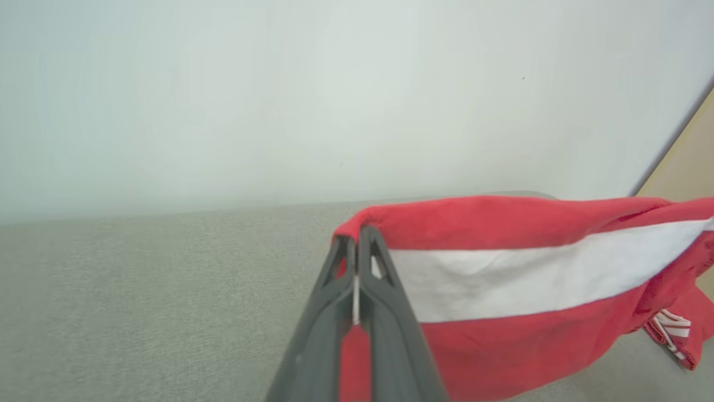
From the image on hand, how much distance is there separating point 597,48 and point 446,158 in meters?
0.407

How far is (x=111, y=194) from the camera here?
47.0 centimetres

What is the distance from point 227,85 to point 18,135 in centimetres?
26.2

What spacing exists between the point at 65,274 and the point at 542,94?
864 millimetres

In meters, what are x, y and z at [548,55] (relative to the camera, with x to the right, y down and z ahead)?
(0.388, -0.295, 0.681)

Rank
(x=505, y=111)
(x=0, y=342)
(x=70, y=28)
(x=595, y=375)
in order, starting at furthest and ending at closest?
(x=505, y=111) > (x=70, y=28) > (x=595, y=375) > (x=0, y=342)

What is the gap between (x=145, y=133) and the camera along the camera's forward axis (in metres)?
0.453

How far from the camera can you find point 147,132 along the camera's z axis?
452 mm

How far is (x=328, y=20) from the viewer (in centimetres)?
48.1

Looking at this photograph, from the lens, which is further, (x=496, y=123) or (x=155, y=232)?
(x=496, y=123)

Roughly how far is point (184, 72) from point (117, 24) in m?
0.085

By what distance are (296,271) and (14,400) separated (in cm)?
23.0

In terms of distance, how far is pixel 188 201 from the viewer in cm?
52.7

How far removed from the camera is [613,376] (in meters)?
0.321

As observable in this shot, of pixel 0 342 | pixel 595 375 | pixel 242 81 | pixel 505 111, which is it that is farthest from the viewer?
pixel 505 111

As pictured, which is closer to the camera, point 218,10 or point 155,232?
point 155,232

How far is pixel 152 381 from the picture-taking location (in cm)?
22.4

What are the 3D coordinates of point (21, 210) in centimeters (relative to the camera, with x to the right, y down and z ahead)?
(-45.9, 1.2, 42.7)

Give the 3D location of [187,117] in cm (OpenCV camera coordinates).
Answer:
(-23.8, -11.8, 46.6)

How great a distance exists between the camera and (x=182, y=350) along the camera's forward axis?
0.248 meters

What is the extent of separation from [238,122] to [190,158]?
90 mm

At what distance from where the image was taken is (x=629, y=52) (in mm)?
773
